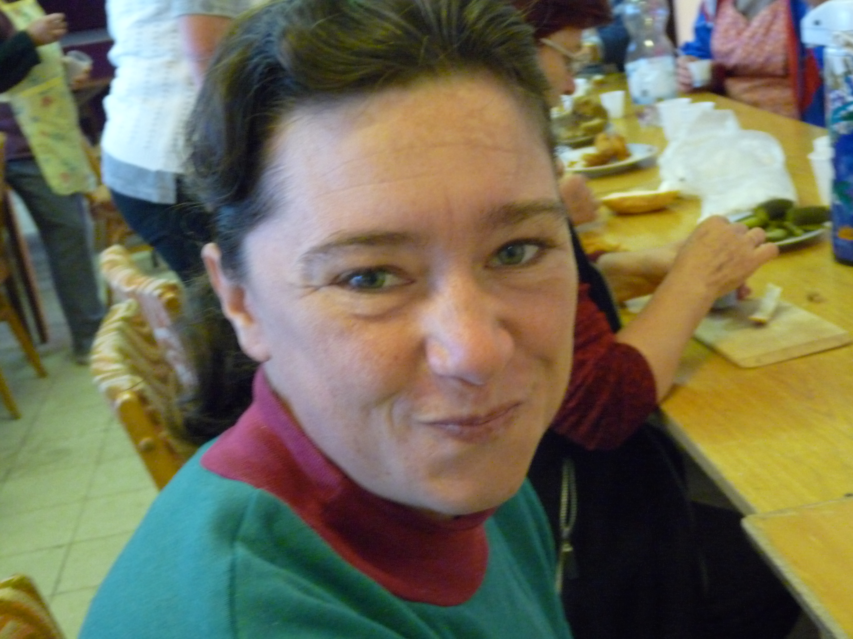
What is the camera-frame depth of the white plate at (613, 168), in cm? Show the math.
Edges: (560, 159), (657, 151)
True size across the line of sight ≈ 19.4 cm
Size in the image = √((657 - 560)² + (159 - 151)²) = 97 px
Focal length ≈ 1300 px
Distance from the camera = focal length · true size / size in the image = 1300 · 19.4 / 97 = 260.0 cm
